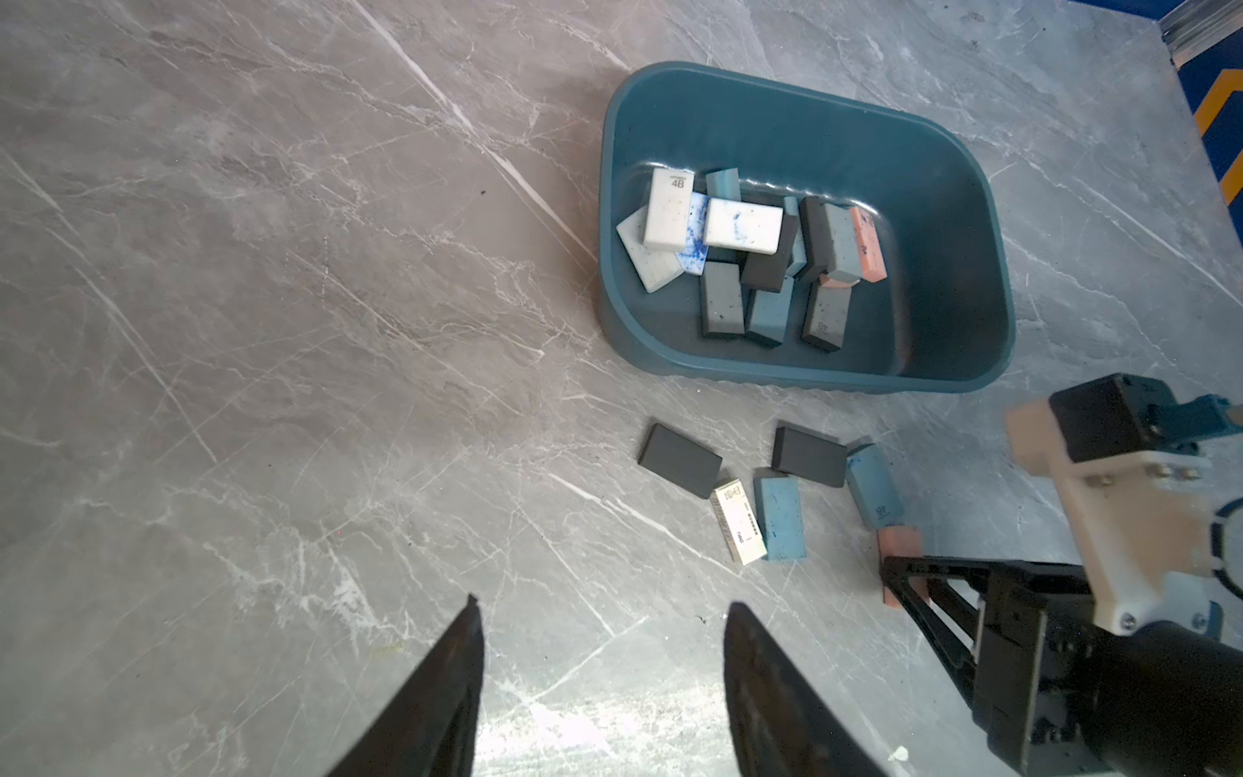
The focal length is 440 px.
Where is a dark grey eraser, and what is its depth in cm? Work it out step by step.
Pixel: (675, 457)
Endpoints: (646, 443), (717, 479)
Size in pixels = sqrt((717 - 646)^2 + (479 - 443)^2) = 80 px
Physical size: about 4.6 cm
Distance = focal length * physical size / size in pixels = 440 * 4.6 / 80 = 25.3 cm
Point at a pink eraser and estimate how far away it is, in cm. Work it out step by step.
Pixel: (865, 228)
Endpoints: (861, 208), (876, 282)
Size in pixels = sqrt((876 - 861)^2 + (282 - 208)^2) = 76 px
Physical size: about 4.8 cm
Distance = focal length * physical size / size in pixels = 440 * 4.8 / 76 = 27.8 cm
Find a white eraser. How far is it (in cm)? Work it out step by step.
Pixel: (744, 225)
Endpoints: (706, 221), (779, 232)
Size in pixels = sqrt((779 - 706)^2 + (232 - 221)^2) = 74 px
Physical size: about 4.5 cm
Distance = focal length * physical size / size in pixels = 440 * 4.5 / 74 = 26.8 cm
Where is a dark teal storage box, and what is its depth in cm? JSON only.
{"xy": [929, 327], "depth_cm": 29.3}
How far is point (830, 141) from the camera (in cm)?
28.1
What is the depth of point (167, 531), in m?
0.204
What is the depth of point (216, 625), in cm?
20.1
